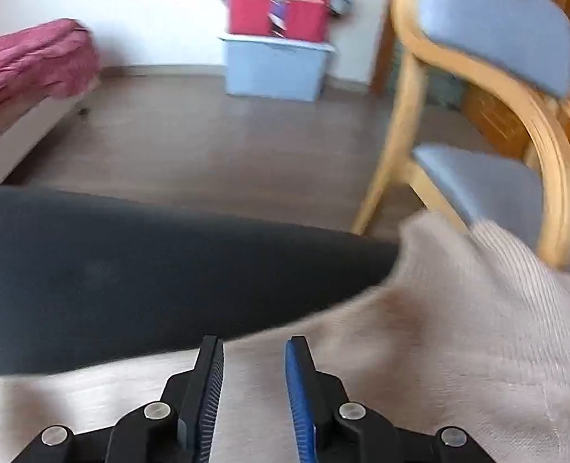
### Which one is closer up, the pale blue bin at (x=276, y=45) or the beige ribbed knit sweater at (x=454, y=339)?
Should be the beige ribbed knit sweater.

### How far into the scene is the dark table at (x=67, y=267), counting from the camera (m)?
Depth: 0.164 m.

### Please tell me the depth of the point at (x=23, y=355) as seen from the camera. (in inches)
Depth: 4.8 in.

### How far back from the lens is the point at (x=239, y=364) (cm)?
It's roughly 13.2 cm from the lens.

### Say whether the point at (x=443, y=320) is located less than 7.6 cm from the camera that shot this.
Nope

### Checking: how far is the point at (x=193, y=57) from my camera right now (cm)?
About 197.6 cm.

